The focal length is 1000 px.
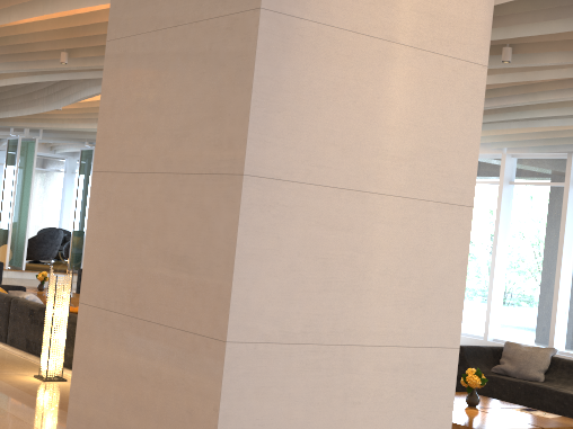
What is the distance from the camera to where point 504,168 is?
701 inches

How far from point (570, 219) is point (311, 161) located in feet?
44.7

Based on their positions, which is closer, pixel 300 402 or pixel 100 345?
pixel 300 402

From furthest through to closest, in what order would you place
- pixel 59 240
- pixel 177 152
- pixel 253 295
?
pixel 59 240 > pixel 177 152 > pixel 253 295

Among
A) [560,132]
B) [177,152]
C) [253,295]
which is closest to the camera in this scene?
[253,295]

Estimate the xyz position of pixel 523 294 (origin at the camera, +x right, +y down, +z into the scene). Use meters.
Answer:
(4.07, 1.38, 17.50)

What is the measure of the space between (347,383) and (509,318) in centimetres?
1414

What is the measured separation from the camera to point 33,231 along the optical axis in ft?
103

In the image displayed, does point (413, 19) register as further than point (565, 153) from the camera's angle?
No

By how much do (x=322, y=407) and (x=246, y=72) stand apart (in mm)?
1353

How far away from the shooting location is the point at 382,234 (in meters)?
4.15

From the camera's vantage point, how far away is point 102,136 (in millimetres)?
4656

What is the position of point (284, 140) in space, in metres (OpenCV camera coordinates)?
(-0.01, -0.28, 3.82)

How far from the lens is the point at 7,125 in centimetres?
2218

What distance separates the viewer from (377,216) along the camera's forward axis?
412cm

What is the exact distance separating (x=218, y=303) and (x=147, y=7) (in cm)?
147

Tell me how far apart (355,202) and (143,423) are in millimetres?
1265

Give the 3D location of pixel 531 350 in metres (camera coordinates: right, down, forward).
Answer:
(2.86, 1.60, 11.89)

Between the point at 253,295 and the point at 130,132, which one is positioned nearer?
the point at 253,295

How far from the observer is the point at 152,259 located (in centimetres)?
418

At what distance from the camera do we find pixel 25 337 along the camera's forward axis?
11418mm

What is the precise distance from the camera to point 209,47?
398cm

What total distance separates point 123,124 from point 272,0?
1.08m
